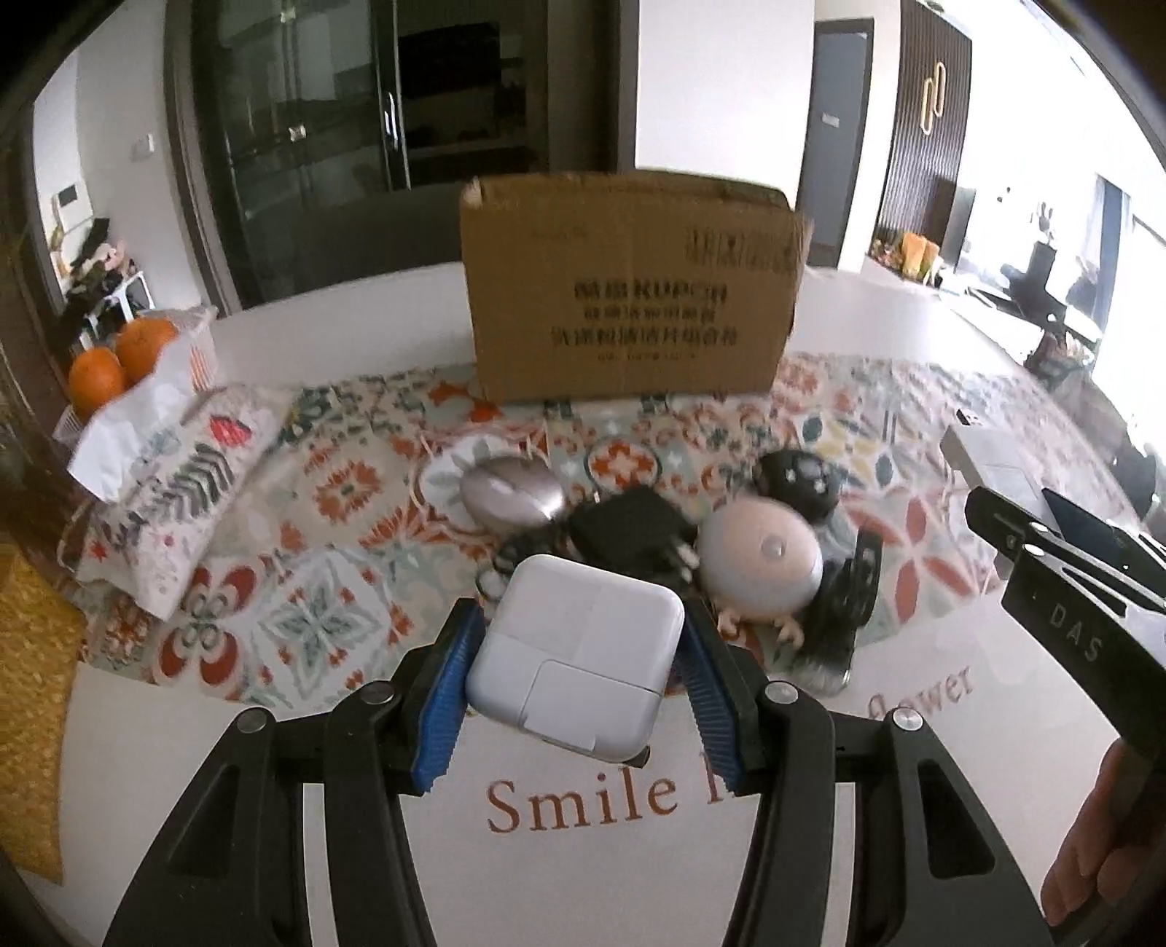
How much is the width of the silver mouse at pixel 508,494?
Options: 2.0 inches | 4.2 inches
2.0 inches
Distance from the silver mouse at pixel 508,494 to the cardboard box at pixel 641,280?
Options: 23.2 inches | 11.8 inches | 6.0 inches | 45.7 inches
6.0 inches
For this photo, is the white case at pixel 573,666 or the silver mouse at pixel 508,494 closer to the camera?
Options: the white case | the silver mouse
the white case
